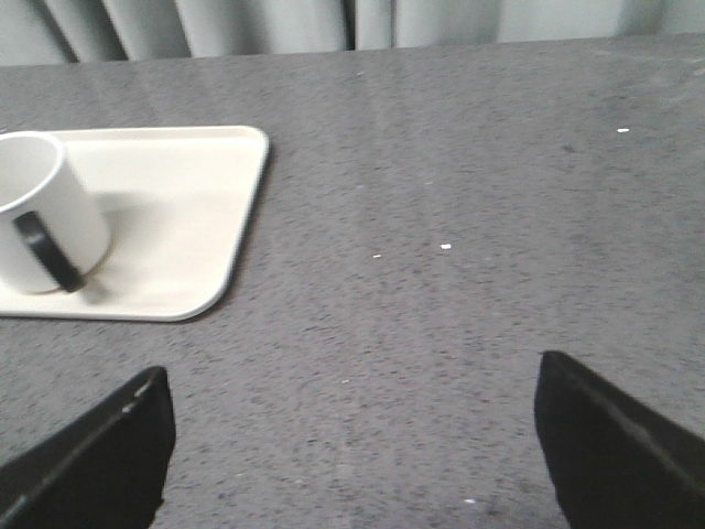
> Please tell me the depth of the spot at (695,197) as seen from the camera. No need to be exact.
41 centimeters.
> Please tell me the depth of the spot at (338,436) as seen from the camera. No need to be exact.
32 centimeters.
> Please tell me the depth of the spot at (269,131) as seen from the camera. No need to be exact.
53 centimeters.
> Please tell me the depth of the spot at (424,74) as seen from the camera. No need to be exact.
57 centimeters.
> Please tell me the depth of the spot at (650,514) as seen from the camera. No need to be exact.
8 centimeters.
> Please tell me the depth of the spot at (514,255) as seen from the camera. No need to be exact.
39 centimeters.
